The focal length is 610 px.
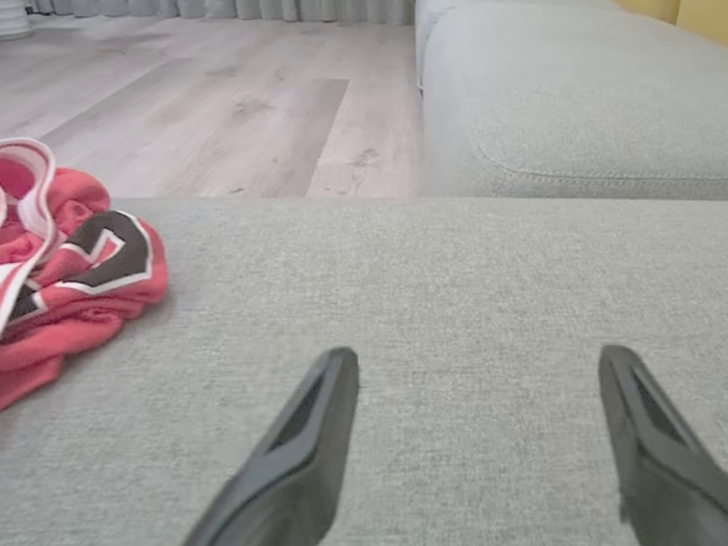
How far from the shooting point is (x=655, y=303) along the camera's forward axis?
0.820 feet

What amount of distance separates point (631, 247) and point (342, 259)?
150 mm

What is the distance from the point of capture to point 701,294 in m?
0.253

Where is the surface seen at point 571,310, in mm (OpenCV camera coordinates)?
(88, 16, 249)

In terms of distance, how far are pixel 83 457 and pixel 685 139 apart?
0.573 metres

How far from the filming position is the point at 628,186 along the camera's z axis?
53.6 centimetres

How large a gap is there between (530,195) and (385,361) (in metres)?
0.371

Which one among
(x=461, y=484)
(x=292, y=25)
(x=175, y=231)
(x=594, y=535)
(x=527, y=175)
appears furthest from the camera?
(x=292, y=25)

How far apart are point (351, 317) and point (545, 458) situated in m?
0.107

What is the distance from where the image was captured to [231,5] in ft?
11.724

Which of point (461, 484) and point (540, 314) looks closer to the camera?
point (461, 484)

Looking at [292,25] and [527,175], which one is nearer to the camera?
[527,175]

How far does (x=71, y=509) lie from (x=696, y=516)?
0.177m

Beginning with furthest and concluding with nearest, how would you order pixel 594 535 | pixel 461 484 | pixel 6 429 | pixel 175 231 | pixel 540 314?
pixel 175 231, pixel 540 314, pixel 6 429, pixel 461 484, pixel 594 535

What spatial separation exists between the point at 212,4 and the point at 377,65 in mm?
1451

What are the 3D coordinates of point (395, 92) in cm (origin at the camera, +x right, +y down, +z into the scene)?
(11.5, -62.5, 217.3)

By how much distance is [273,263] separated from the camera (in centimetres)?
30.9

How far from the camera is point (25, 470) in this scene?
0.201 metres

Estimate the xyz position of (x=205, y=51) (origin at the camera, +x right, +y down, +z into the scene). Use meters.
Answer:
(-0.650, -0.928, 2.783)

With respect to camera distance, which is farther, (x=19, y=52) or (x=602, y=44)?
(x=19, y=52)

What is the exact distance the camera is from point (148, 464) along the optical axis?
0.197 metres

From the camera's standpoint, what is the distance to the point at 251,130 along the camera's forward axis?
1.792 metres

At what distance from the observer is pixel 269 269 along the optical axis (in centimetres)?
30.4
